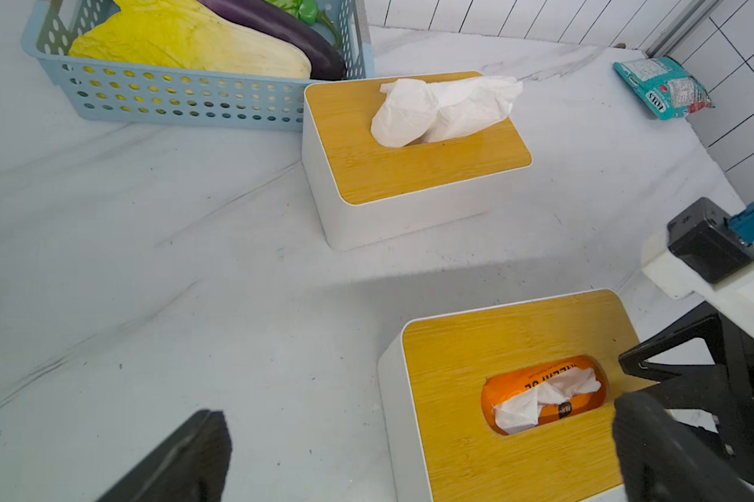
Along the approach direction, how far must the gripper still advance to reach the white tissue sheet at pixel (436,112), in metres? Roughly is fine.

about 0.27 metres

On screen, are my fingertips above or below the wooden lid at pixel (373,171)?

below

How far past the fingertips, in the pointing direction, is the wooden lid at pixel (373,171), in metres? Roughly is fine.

about 0.26 metres

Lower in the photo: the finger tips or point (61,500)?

point (61,500)

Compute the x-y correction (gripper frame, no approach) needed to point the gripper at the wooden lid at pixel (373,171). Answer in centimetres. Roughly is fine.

2 centimetres to the left, 5 centimetres down

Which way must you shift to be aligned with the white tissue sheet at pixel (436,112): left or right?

right

